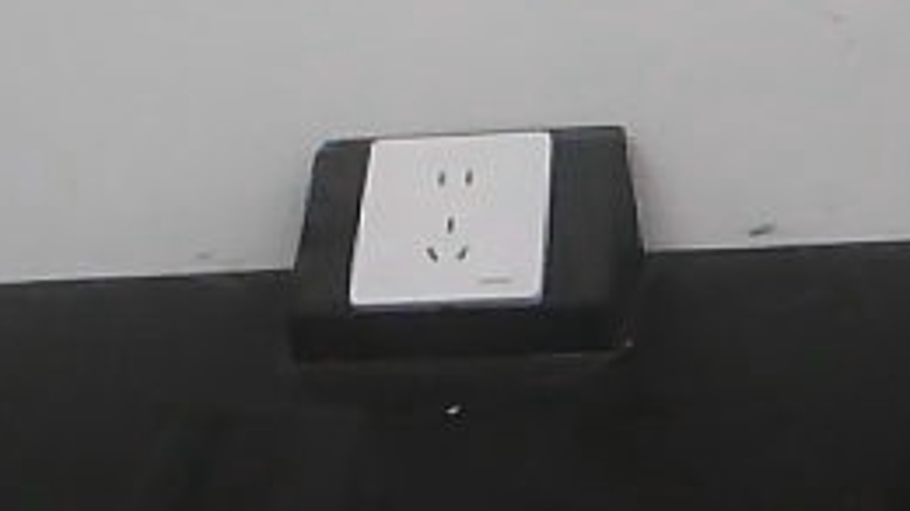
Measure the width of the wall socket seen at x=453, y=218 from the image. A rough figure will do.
about 9 cm
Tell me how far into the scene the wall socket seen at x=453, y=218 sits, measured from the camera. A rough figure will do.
about 78 cm
